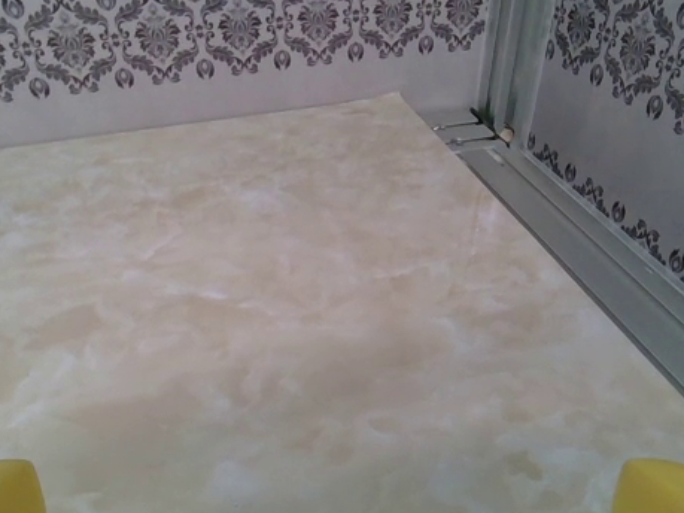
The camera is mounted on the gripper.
Operator: Which of the aluminium rail at (640, 306) and point (295, 173) is at the front, depth-wise?
Robot: The aluminium rail at (640, 306).
Operator: Can you tell how far the post at (520, 8) is from the camera?
Robot: 16.6 in.
Operator: Point (418, 495) is how far from the camera?
Robot: 8.2 in.
